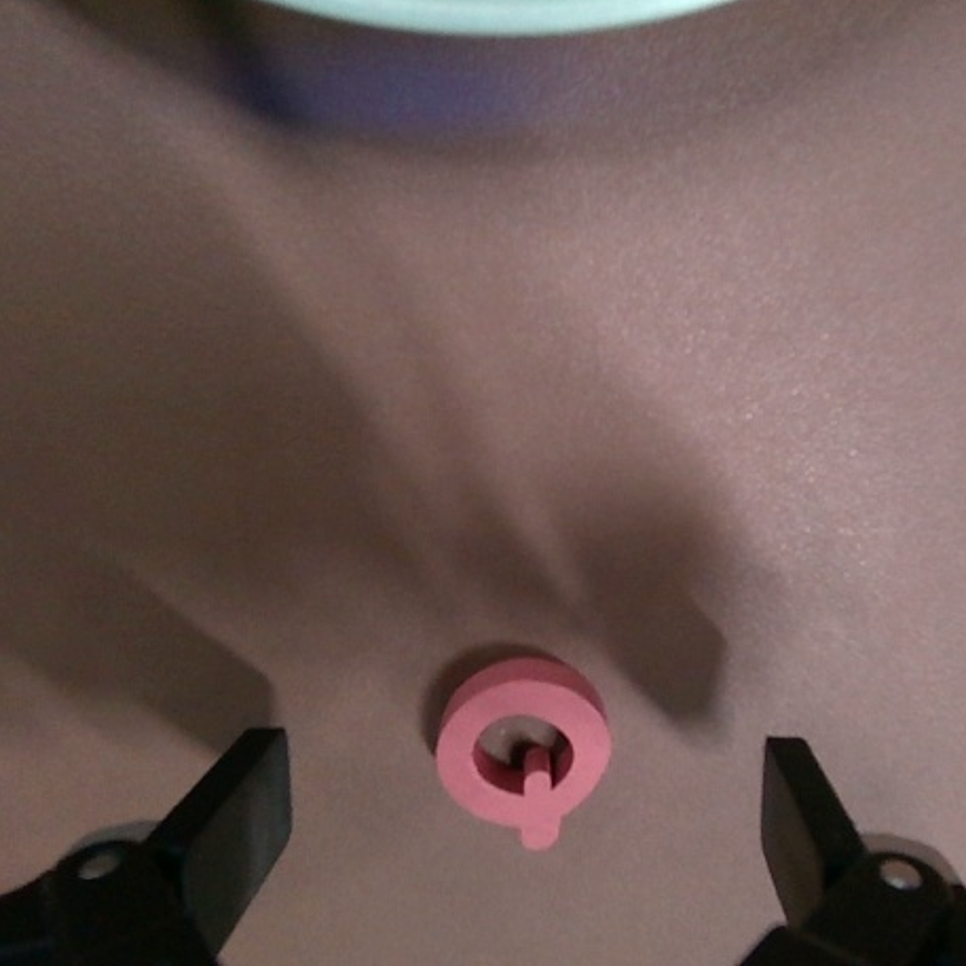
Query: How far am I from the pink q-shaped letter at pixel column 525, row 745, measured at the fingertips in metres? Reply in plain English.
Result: 0.012 m.
